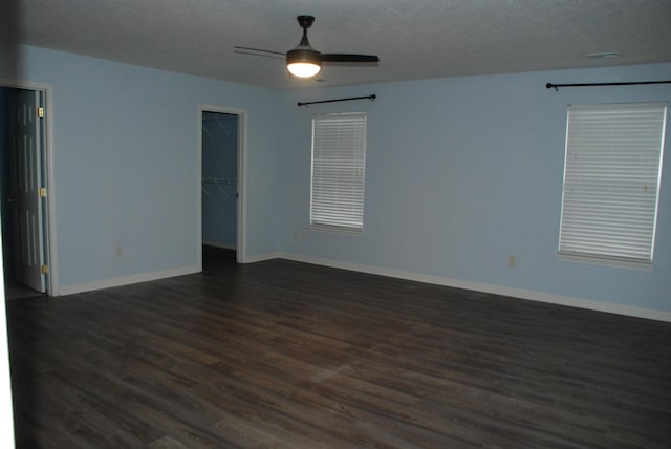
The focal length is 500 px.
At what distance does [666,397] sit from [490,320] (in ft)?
5.51

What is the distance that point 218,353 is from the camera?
12.4ft

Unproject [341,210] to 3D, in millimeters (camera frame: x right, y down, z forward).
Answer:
(80, -197, 7004)

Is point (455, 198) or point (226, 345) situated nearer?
point (226, 345)

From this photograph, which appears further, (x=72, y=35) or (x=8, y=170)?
(x=8, y=170)

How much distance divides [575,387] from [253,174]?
5.10 meters

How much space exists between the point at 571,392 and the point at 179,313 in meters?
3.36

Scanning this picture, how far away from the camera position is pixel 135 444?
8.33 feet

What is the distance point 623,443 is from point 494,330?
181 centimetres

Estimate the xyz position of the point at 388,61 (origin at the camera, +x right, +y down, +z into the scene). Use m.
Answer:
(0.53, -1.65, 5.09)

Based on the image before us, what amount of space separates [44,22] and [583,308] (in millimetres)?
5551

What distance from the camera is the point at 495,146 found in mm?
5664

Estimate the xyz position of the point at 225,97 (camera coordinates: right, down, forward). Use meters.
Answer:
(-1.44, -1.68, 6.64)

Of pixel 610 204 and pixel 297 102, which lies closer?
pixel 610 204

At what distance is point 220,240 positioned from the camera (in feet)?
27.4

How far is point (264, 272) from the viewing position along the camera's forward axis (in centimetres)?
664

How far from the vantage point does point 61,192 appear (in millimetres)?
5121

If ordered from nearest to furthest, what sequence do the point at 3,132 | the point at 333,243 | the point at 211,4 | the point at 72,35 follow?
the point at 211,4 < the point at 72,35 < the point at 3,132 < the point at 333,243

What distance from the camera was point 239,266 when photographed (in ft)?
22.8

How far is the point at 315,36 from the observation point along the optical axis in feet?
13.6

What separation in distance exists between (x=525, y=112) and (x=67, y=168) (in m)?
4.84

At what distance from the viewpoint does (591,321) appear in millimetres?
4762

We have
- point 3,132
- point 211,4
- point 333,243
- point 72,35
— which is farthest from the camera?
point 333,243
